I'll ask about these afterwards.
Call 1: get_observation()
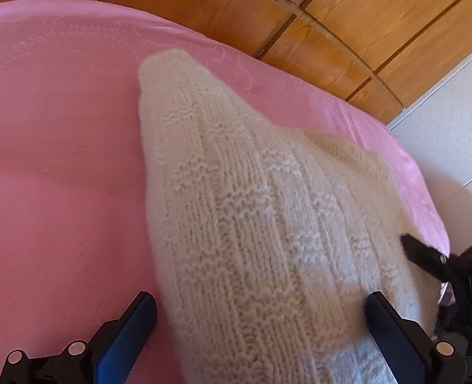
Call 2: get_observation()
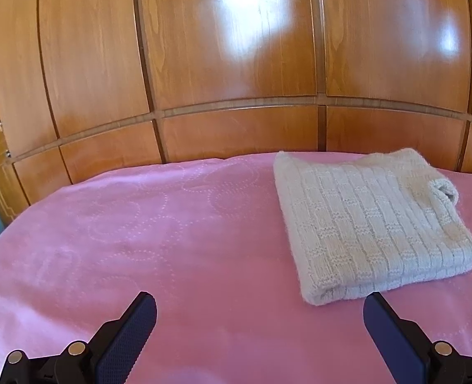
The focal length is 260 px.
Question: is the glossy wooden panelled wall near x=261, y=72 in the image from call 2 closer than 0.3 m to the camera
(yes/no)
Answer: no

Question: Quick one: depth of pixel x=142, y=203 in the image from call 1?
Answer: 0.143 m

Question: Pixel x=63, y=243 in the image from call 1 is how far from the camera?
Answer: 0.106 m

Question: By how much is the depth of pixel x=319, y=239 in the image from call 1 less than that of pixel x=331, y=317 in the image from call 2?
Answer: 0.095 m

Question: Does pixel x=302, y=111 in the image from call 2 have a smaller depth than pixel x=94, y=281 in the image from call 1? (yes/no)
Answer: no

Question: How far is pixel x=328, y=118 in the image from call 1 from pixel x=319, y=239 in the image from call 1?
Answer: 0.436 m

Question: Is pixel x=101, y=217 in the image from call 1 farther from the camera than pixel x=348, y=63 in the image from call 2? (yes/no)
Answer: no

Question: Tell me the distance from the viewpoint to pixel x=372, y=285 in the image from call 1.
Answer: 0.111 m

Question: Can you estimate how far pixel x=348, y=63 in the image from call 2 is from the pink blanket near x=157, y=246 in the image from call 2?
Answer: 0.500 m

